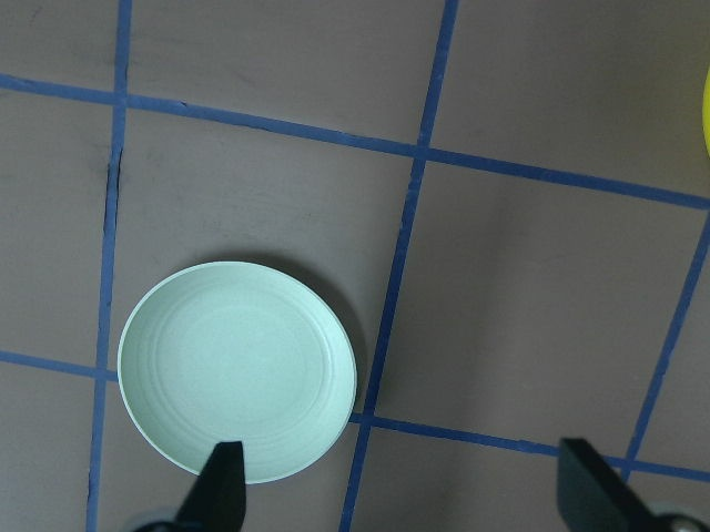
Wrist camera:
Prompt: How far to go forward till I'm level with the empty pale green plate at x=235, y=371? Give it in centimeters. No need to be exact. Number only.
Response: 28

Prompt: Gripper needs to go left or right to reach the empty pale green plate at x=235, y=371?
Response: left

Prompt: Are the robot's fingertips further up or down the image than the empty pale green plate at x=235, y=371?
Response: down

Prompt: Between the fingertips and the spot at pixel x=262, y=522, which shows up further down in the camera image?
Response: the spot at pixel x=262, y=522

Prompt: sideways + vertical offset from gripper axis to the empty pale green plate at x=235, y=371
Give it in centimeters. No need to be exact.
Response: left: 12, down: 6

